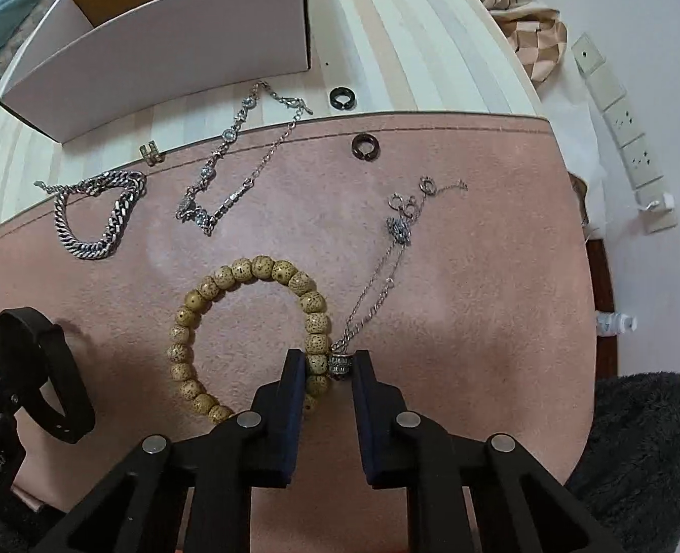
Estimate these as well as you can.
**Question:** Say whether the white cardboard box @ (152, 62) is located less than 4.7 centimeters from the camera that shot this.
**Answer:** No.

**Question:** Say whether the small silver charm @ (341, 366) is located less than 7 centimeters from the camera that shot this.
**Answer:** No.

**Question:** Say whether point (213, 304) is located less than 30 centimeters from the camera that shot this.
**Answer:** Yes.

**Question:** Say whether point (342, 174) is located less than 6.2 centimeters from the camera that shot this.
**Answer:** No.

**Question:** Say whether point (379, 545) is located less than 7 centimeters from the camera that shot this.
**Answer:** No.

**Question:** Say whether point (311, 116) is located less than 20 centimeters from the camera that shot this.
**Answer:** Yes.

